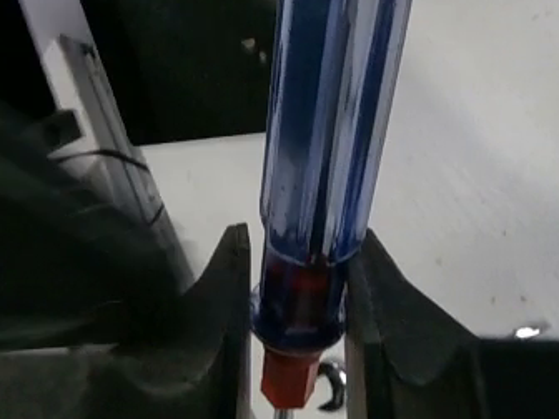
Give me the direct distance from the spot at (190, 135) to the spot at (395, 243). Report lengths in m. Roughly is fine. about 0.22 metres
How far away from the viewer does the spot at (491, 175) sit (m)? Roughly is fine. about 0.33 metres
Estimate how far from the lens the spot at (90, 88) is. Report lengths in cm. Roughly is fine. about 62 centimetres
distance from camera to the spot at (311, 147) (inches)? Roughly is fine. about 4 inches
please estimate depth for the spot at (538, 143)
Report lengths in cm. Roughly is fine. about 31 centimetres
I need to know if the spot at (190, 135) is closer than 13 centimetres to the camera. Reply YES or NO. NO
